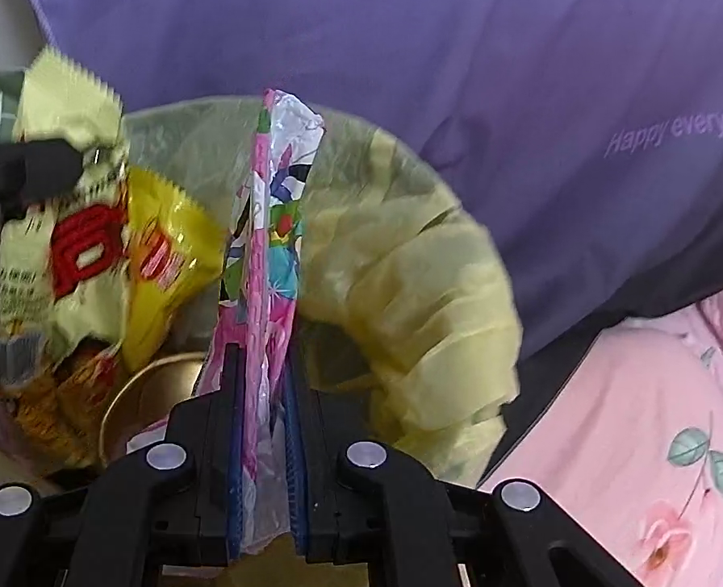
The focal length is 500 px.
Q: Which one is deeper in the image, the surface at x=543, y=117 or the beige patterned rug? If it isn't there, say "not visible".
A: not visible
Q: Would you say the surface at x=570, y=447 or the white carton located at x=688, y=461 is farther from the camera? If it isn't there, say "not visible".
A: not visible
Q: Point to a yellow wrapper. If it isn't there, say "not visible".
A: x=64, y=251
Q: Find the real distance, not the image one, between the surface at x=235, y=60 and the surface at x=470, y=335.
A: distance from the surface at x=235, y=60 to the surface at x=470, y=335 is roughly 196 mm
Q: Find the bin and give the pixel. If it isn't there, say "not visible".
A: x=424, y=289
Q: Work out which of the surface at x=207, y=60 and the surface at x=505, y=327 is closer to the camera.
A: In the depth comparison of the surface at x=207, y=60 and the surface at x=505, y=327, the closer one is the surface at x=505, y=327.
